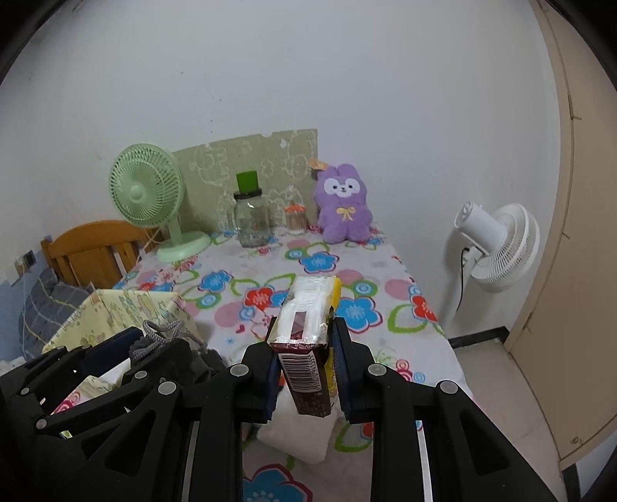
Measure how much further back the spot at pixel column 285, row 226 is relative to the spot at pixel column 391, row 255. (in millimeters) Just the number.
206

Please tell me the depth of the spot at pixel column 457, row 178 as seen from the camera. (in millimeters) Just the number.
628

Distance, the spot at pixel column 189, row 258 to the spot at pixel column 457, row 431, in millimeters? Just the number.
642

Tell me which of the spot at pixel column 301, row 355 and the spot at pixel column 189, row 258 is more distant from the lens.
spot at pixel column 189, row 258

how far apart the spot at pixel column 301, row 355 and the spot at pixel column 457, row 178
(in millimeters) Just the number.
797

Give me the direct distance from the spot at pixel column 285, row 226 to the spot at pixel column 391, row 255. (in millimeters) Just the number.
342

